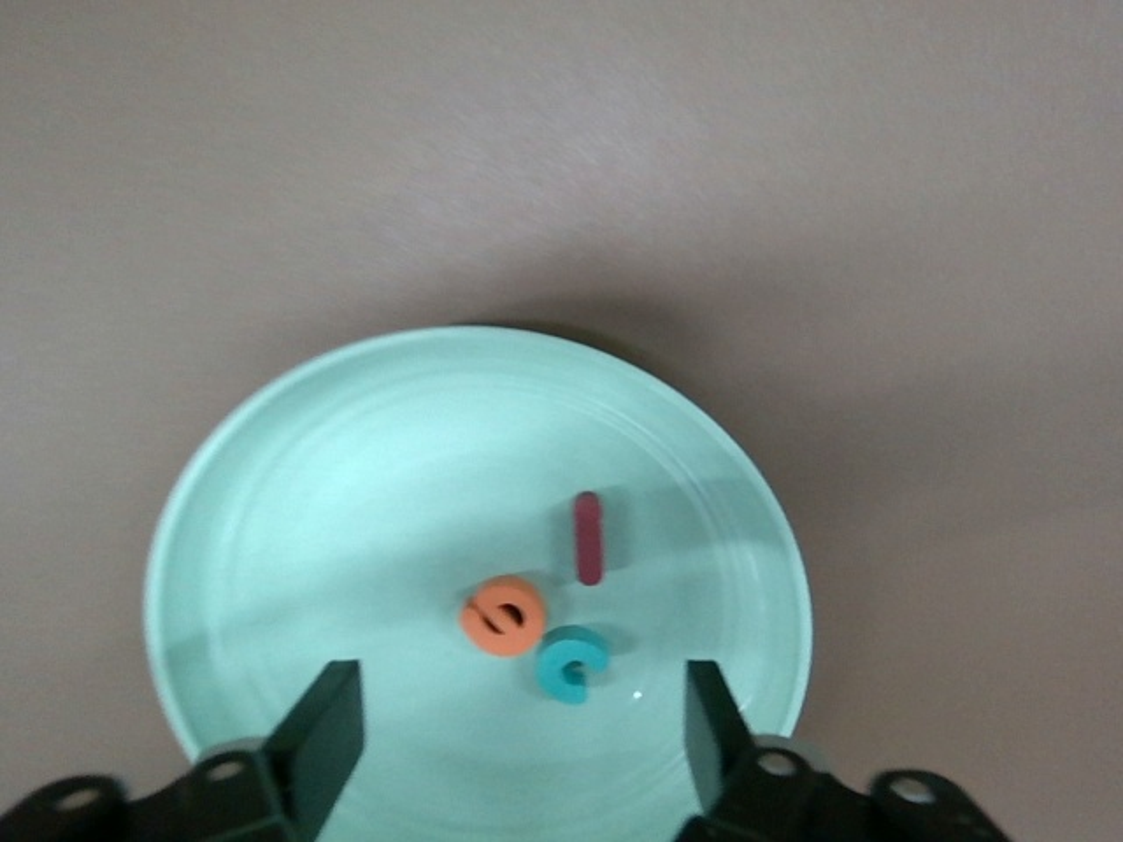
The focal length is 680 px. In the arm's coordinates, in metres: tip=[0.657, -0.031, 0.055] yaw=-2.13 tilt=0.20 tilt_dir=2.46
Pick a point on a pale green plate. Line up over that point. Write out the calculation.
Pale green plate: pixel (411, 465)
Going straight down, the gripper lands at: (537, 581)
Offset right in the picture ≈ -0.037 m
Offset up in the picture ≈ 0.039 m
Picture right, in the arm's axes = (cos(yaw), sin(yaw)) = (cos(-2.13), sin(-2.13)) = (-0.531, -0.848)
Picture up, in the arm's axes = (-sin(yaw), cos(yaw)) = (0.848, -0.531)
Move = offset right × picture right + offset up × picture up = -0.037 × (-0.531, -0.848) + 0.039 × (0.848, -0.531) = (0.053, 0.011) m
Goal = tip + move = (0.657, -0.031) + (0.053, 0.011) = (0.710, -0.020) m
Length of the move = √(0.053² + 0.011²) = 0.054 m
Lined up before moving (within 0.02 m)? 0.054 ≥ 0.02, so no
